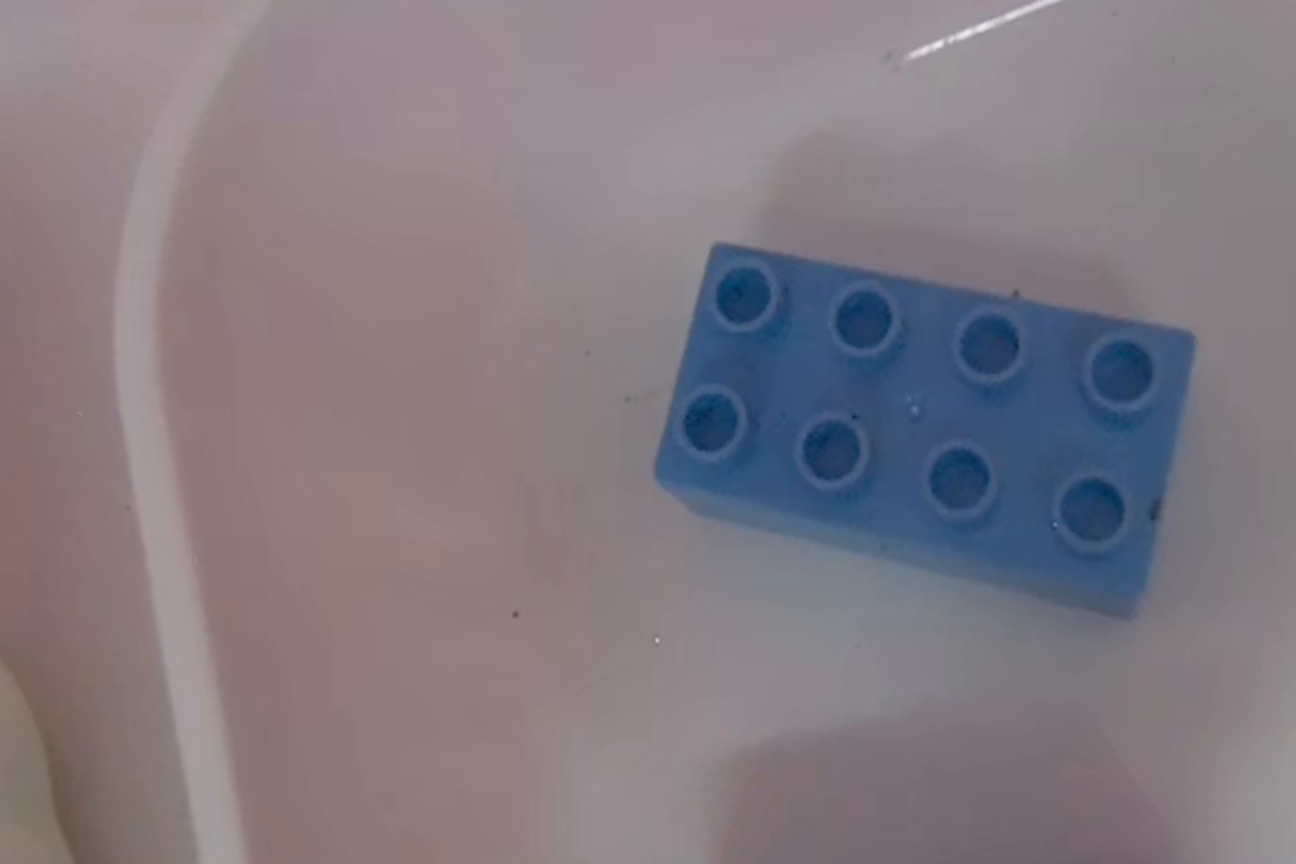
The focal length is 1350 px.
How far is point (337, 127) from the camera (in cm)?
16.5
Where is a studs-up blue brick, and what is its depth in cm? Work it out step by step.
Position in the image: (931, 425)
Endpoints: (679, 371), (1168, 476)
Size in pixels = sqrt((1168 - 679)**2 + (476 - 371)**2) = 500 px
Actual size ~ 6.3 cm
Depth = focal length * actual size / size in pixels = 1350 * 6.3 / 500 = 17.0 cm
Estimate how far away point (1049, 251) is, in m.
0.19
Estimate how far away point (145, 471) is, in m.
0.14
